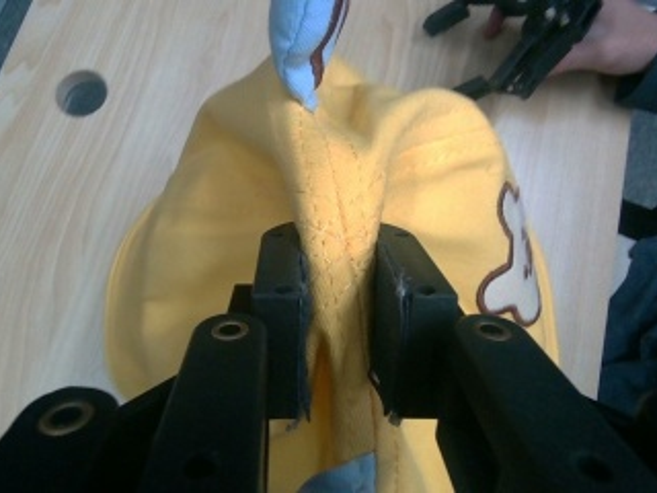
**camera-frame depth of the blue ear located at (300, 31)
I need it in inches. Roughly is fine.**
4

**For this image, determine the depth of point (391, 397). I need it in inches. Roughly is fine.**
3

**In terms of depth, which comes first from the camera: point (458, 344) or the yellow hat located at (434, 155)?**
point (458, 344)

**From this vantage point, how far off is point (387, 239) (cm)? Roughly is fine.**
10

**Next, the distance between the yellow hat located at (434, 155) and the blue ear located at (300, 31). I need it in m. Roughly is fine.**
0.06

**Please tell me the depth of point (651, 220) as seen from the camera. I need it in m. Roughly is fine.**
0.58

